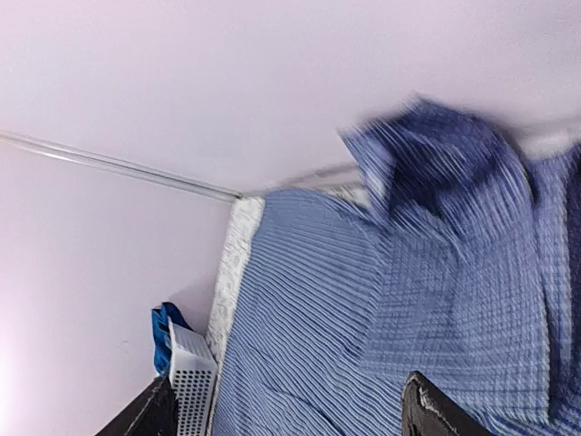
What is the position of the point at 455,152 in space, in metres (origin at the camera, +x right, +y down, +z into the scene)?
(0.108, -0.043, 0.203)

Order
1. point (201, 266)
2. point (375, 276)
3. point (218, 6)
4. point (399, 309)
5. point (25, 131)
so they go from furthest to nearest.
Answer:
point (201, 266), point (25, 131), point (375, 276), point (399, 309), point (218, 6)

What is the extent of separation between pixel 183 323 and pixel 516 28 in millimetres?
871

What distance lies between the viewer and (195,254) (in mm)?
853

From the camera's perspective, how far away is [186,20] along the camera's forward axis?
0.558 ft

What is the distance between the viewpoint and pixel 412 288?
26.4cm

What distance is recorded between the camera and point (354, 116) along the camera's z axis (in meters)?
0.257

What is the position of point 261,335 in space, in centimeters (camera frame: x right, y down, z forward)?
(-4.6, 18.8, 52.4)

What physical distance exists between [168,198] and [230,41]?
2.282ft

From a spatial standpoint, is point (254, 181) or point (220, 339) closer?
point (254, 181)

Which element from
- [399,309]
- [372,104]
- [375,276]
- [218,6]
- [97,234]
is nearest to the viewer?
[218,6]

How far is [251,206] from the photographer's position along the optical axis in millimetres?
721

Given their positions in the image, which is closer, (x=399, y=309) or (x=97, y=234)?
(x=399, y=309)

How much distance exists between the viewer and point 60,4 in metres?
0.155

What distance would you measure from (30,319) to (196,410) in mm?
487

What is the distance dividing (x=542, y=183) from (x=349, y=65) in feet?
0.437

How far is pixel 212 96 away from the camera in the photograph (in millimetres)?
283

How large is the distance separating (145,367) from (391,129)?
863 millimetres

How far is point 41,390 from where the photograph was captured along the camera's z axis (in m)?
0.662

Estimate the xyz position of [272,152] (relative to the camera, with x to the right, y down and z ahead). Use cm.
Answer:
(-2.2, -8.2, 42.0)

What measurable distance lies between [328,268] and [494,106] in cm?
26.1

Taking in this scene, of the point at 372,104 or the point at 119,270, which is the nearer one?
the point at 372,104

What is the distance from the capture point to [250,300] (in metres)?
0.586
